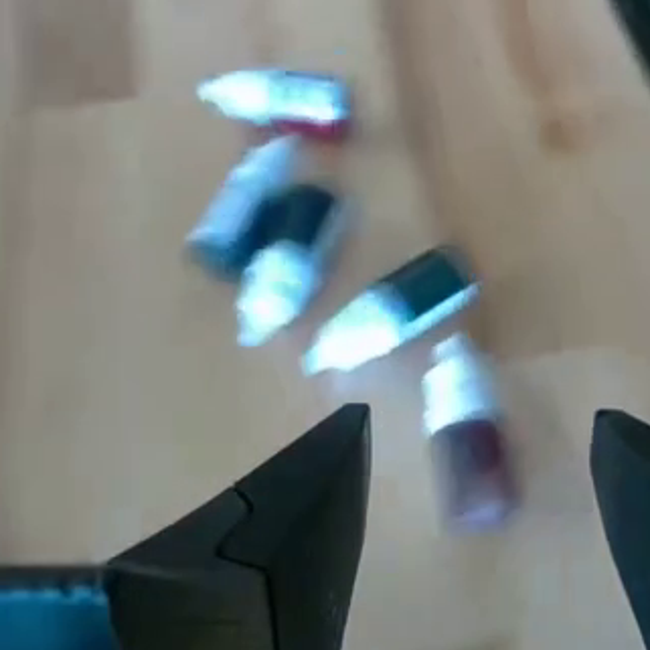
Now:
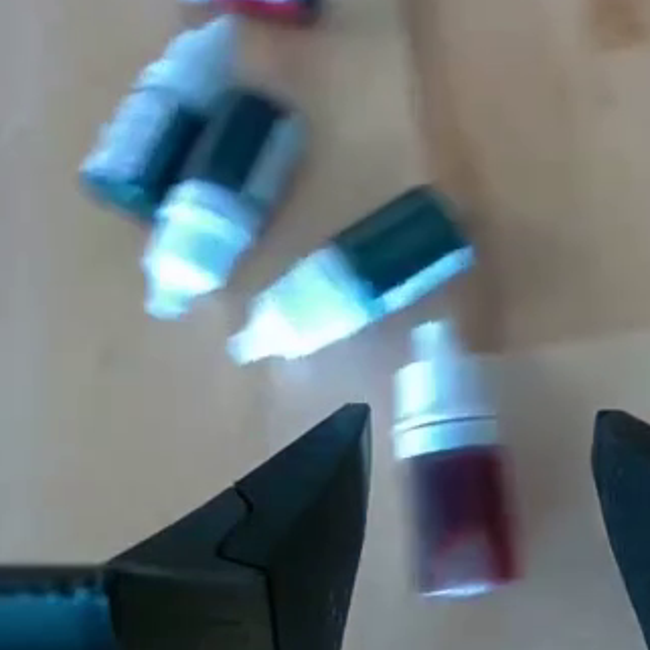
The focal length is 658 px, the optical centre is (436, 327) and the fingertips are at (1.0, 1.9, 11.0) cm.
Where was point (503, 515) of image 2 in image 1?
[505, 468]
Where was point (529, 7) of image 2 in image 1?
[499, 129]
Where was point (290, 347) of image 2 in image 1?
[345, 361]
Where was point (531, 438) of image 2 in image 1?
[526, 416]
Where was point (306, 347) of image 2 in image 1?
[357, 360]
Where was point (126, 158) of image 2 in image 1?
[225, 231]
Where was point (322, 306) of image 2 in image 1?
[372, 329]
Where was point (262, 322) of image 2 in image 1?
[326, 343]
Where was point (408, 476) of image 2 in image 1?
[437, 444]
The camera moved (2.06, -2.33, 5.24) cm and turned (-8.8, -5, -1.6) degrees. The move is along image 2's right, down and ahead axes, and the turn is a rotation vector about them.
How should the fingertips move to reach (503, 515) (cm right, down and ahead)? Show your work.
Match in image 1: (505, 468)
Lens distortion: small
With the camera's turn undone = (505, 468) rotated by (8.8, 5, 1.6) degrees = (559, 369)
Parallax in y = 369 - 515 = -146 px
Pixels from centre = 369 - 327 = 42 px
Depth = (focal length * move down - pixels from centre * move ahead) / parallax = (658 * (-2.33) - 42 * 5.24) / (-146) = (-1533.14 - 220.08) / (-146) = -1753.22 / (-146) = 12.0 cm
Right of the camera = (x - centre x) * depth / focal length = (503 - 436) * 12.0 / 658 = 1.2 cm
Down from the camera = (y - centre y) * depth / focal length = (515 - 327) * 12.0 / 658 = 3.4 cm
Offset = (right, down, depth) - fingertips = (1.2, 3.4, 12.0) - (1.0, 1.9, 11.0) = (0.2, 1.5, 1.0) cm
Between the fingers? maybe
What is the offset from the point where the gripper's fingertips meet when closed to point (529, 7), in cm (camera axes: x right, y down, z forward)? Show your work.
Match in image 1: (499, 129)
Lens distortion: small
With the camera's turn undone = (499, 129) rotated by (8.8, 5, 1.6) degrees = (571, 12)
Parallax in x = 571 - 529 = 42 px
Pixels from centre = 571 - 436 = 135 px
Depth = (focal length * move right - pixels from centre * move ahead) / parallax = (658 * 2.06 - 135 * 5.24) / 42 = (1355.48 - 707.4) / 42 = 648.08 / 42 = 15.4 cm
Right of the camera = (x - centre x) * depth / focal length = (529 - 436) * 15.4 / 658 = 2.2 cm
Down from the camera = (y - centre y) * depth / focal length = (7 - 327) * 15.4 / 658 = -7.5 cm
Offset = (right, down, depth) - fingertips = (2.2, -7.5, 15.4) - (1.0, 1.9, 11.0) = (1.2, -9.4, 4.4) cm
Between the fingers? no
